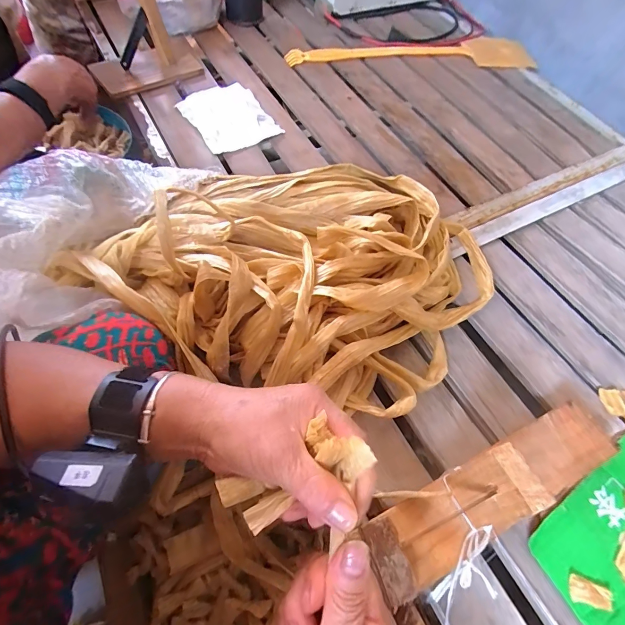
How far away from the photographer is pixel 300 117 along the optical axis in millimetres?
645

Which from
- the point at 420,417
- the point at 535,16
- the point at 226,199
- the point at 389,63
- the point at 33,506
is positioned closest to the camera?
the point at 33,506

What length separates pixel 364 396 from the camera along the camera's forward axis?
38.2 centimetres

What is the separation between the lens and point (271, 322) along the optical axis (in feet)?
1.25

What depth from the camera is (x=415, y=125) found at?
649 mm

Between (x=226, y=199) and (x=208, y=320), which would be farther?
(x=226, y=199)

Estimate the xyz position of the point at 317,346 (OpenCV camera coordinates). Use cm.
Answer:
(0.5, 3.4, 35.9)

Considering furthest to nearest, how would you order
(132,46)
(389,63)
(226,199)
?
(389,63) > (132,46) > (226,199)

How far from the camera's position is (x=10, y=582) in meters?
0.31

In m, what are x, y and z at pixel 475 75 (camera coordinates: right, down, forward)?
(0.331, -0.481, 0.732)

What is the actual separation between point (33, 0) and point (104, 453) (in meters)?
1.04

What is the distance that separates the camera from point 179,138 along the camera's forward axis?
58.0 cm

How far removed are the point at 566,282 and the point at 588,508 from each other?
11.51 inches

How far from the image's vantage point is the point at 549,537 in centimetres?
32.0

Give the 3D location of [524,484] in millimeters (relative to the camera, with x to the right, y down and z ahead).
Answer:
(138, 112, 235)

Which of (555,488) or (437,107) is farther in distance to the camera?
(437,107)

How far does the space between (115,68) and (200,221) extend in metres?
0.38

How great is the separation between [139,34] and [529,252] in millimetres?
724

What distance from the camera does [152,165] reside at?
1.650ft

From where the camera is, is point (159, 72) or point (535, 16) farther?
point (535, 16)

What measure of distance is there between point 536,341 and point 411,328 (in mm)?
162

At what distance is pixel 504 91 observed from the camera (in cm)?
71.2

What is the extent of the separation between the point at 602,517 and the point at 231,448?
34.6 cm
